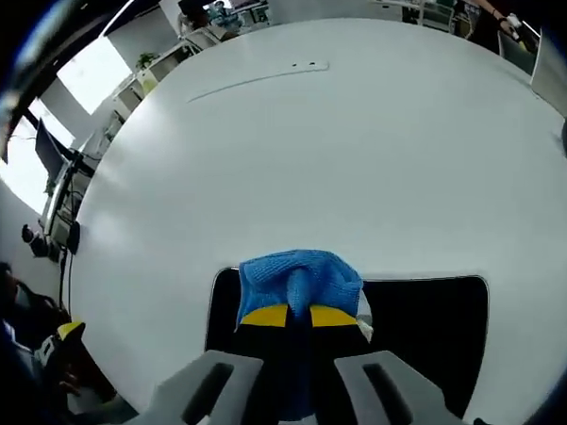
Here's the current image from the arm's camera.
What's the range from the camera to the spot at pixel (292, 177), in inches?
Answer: 7.2 inches.
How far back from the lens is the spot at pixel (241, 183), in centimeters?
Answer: 19.8 centimeters.
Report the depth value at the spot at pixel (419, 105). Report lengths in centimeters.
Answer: 18.7 centimeters.
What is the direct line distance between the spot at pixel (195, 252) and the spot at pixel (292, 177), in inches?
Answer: 4.7 inches.
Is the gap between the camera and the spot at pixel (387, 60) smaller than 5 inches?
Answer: No.
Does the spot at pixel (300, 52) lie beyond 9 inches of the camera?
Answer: Yes.
